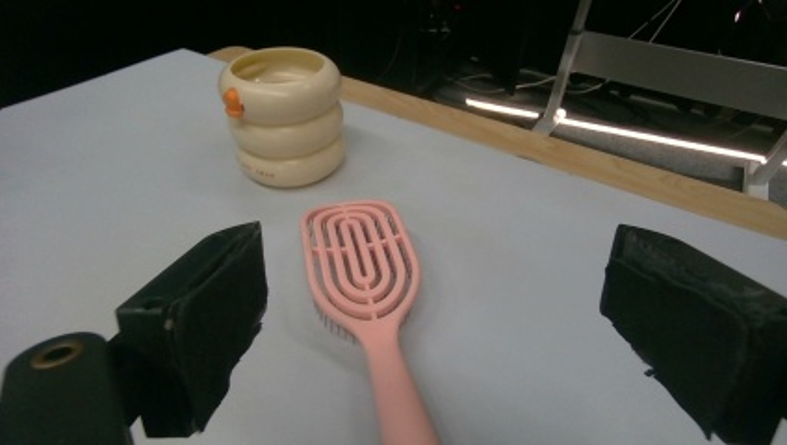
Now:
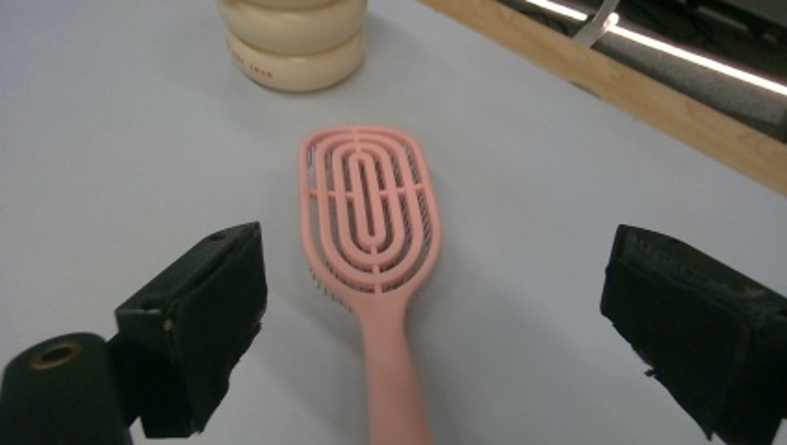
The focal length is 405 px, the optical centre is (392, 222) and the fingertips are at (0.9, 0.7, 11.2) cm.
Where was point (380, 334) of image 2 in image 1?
[379, 351]
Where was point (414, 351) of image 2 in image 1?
[410, 368]
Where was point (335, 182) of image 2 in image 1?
[331, 241]
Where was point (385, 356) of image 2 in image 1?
[385, 368]
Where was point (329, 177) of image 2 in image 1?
[326, 238]
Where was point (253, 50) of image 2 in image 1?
[257, 159]
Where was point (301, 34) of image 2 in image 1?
[294, 142]
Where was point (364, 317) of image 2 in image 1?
[364, 339]
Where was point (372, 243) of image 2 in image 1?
[364, 282]
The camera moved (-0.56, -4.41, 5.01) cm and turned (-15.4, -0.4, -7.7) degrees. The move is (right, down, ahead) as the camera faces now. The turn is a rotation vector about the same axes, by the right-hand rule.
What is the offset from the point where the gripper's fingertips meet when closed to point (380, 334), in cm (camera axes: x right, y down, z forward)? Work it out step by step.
Same point in image 1: (379, 351)
Lens distortion: small
Corrected for the turn = (379, 351) rotated by (15.4, 0.4, 7.7) degrees = (373, 236)
Disparity in y = 236 - 334 = -98 px
Pixels from centre = 236 - 222 = 14 px
Depth = (focal length * move down - pixels from centre * move ahead) / disparity = (405 * (-4.41) - 14 * 5.01) / (-98) = (-1786.05 - 70.14) / (-98) = -1856.19 / (-98) = 18.9 cm
Right of the camera = (x - centre x) * depth / focal length = (380 - 392) * 18.9 / 405 = -0.6 cm
Down from the camera = (y - centre y) * depth / focal length = (334 - 222) * 18.9 / 405 = 5.2 cm
From the fingertips = (right, down, depth) - fingertips = (-0.6, 5.2, 18.9) - (0.9, 0.7, 11.2) = (-1.5, 4.5, 7.7) cm
Between the fingers? no
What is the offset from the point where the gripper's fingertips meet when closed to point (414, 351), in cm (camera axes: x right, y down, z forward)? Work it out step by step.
Same point in image 1: (410, 368)
Lens distortion: small
Corrected for the turn = (410, 368) rotated by (15.4, 0.4, 7.7) degrees = (400, 255)
Disparity in y = 255 - 351 = -96 px
Pixels from centre = 255 - 222 = 33 px
Depth = (focal length * move down - pixels from centre * move ahead) / disparity = (405 * (-4.41) - 33 * 5.01) / (-96) = (-1786.05 - 165.33) / (-96) = -1951.38 / (-96) = 20.3 cm
Right of the camera = (x - centre x) * depth / focal length = (414 - 392) * 20.3 / 405 = 1.1 cm
Down from the camera = (y - centre y) * depth / focal length = (351 - 222) * 20.3 / 405 = 6.5 cm
From the fingertips = (right, down, depth) - fingertips = (1.1, 6.5, 20.3) - (0.9, 0.7, 11.2) = (0.2, 5.8, 9.1) cm
Between the fingers? no
